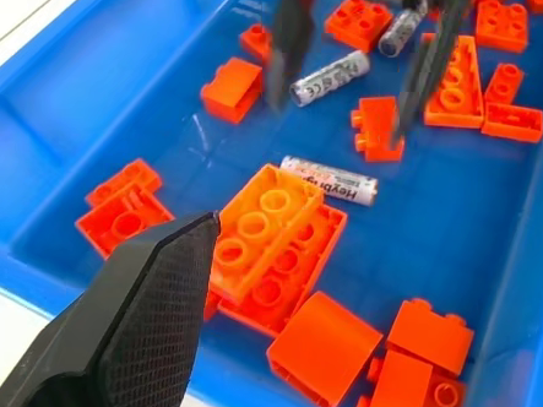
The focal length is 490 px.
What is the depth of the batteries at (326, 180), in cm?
23.3
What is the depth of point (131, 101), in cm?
24.7
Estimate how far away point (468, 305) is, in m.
0.21
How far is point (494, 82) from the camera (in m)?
0.26
